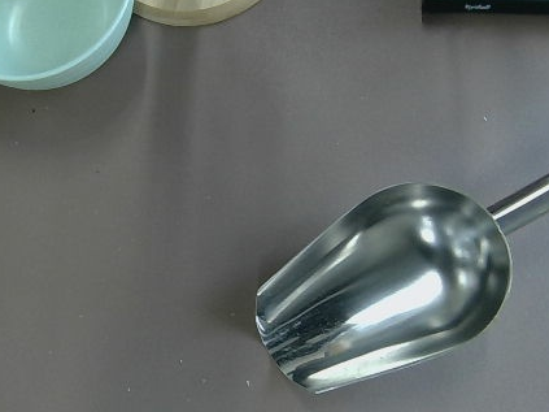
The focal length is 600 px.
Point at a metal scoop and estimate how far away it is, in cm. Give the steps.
Position in the image: (405, 278)
Opposite edges: (428, 185), (478, 333)
Size in pixels = sqrt((478 - 428)**2 + (333 - 185)**2) = 156 px
True size ~ 8.7 cm
Distance from the camera = focal length * true size / size in pixels = 600 * 8.7 / 156 = 33.5 cm
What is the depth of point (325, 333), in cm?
35.8
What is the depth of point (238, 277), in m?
0.385
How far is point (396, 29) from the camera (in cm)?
39.9
